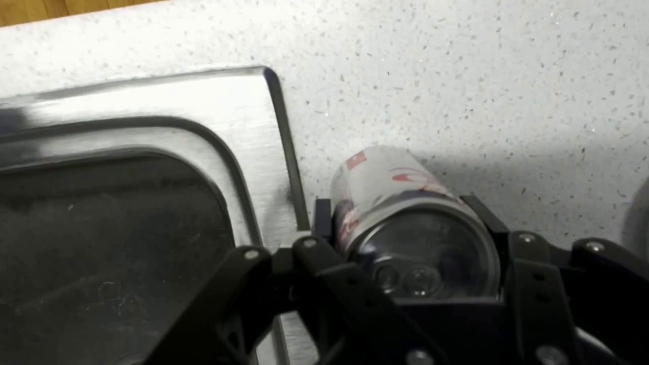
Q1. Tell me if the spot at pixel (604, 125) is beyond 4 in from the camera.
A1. Yes.

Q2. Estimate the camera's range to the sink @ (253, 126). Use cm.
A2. 21.7 cm or so.

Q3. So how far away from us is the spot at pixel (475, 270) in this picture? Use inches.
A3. Somewhere near 5.2 in.

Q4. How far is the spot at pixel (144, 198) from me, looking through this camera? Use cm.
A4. The camera is 36.2 cm from the spot at pixel (144, 198).

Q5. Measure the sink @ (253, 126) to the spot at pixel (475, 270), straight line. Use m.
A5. Looks like 0.143 m.

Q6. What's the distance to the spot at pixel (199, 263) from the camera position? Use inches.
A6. 15.0 in.

